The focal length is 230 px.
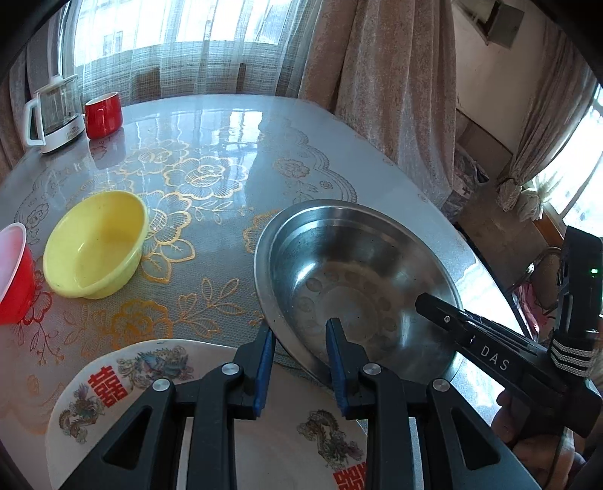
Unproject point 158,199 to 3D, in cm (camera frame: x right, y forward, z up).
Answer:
(-16.5, 22.9, 7.5)

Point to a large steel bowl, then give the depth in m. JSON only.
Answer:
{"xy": [339, 271], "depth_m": 0.204}

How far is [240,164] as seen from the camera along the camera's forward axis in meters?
0.305

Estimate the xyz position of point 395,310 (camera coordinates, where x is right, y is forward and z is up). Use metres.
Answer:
(0.088, 0.196, -0.043)

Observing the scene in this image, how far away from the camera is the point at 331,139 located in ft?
1.470

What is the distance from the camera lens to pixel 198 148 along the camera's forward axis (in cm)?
31.2

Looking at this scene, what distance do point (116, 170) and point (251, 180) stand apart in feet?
0.714

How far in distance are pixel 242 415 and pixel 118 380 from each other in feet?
0.279

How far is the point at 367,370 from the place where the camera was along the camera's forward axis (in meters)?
0.077

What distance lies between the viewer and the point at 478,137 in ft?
4.391

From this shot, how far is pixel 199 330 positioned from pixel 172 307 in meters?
0.031

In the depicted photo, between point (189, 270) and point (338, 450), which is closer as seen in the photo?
point (338, 450)

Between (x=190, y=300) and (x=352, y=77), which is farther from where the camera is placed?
(x=352, y=77)

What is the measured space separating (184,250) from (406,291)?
213mm

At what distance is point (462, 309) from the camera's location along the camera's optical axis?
156 mm

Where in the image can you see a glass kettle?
(56, 112)

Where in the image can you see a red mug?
[103, 114]

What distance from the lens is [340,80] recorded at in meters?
0.693

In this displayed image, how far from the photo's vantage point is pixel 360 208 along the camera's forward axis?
0.635ft

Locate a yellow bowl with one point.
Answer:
(94, 245)

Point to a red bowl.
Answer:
(13, 274)

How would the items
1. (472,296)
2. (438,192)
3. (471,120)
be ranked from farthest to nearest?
(471,120) → (438,192) → (472,296)
